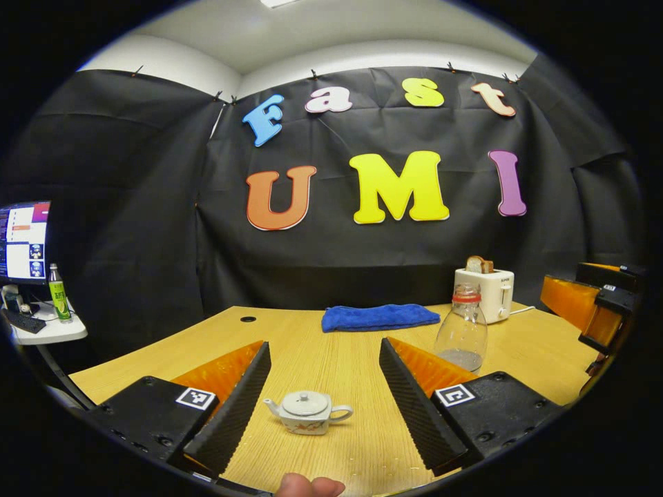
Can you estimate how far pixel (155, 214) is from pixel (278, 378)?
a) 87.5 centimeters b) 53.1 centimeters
a
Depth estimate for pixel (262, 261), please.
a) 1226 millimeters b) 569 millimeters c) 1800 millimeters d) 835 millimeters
d
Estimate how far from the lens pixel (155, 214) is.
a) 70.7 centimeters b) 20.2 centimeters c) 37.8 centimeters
a
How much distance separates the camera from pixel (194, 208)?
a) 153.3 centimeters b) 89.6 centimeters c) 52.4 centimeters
b
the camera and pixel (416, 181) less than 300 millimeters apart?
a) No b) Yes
a
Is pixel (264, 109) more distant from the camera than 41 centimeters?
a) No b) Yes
b
